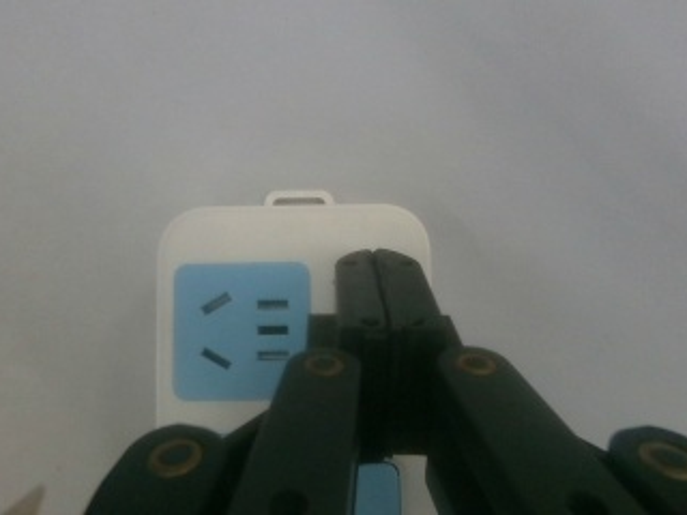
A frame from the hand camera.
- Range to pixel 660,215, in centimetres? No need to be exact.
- 16 centimetres.
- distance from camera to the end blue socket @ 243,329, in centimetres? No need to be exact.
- 12 centimetres.
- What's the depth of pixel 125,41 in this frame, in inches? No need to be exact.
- 6 inches.
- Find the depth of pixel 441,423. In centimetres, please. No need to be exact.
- 7 centimetres.
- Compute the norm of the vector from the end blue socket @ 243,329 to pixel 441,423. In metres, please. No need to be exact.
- 0.06 metres.
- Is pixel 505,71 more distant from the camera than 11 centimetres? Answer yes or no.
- Yes.
